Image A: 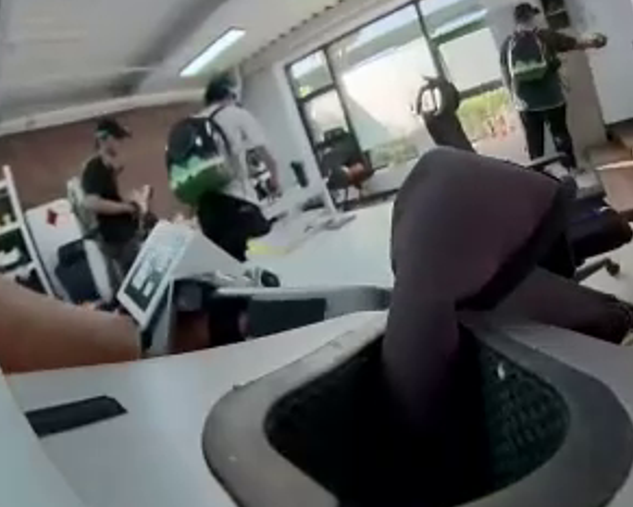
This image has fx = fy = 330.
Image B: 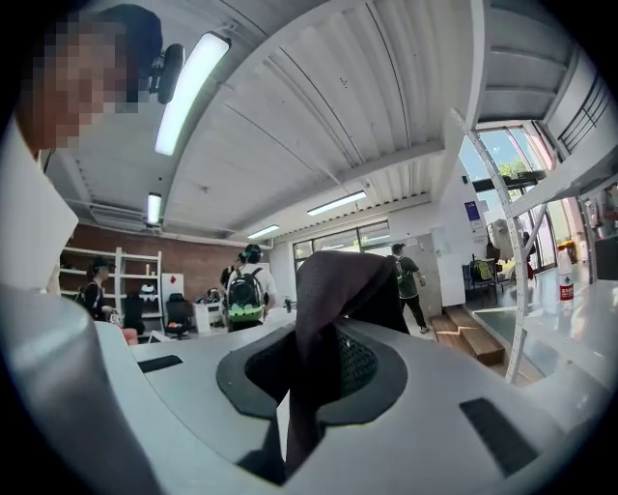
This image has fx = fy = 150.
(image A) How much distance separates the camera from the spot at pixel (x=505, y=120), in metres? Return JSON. {"result_m": 3.45}
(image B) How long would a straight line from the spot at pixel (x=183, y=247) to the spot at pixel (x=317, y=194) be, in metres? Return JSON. {"result_m": 4.09}
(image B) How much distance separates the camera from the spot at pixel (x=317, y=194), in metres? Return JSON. {"result_m": 2.52}
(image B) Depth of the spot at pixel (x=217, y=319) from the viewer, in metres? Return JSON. {"result_m": 3.60}
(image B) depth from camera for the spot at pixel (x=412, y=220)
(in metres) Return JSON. {"result_m": 3.16}
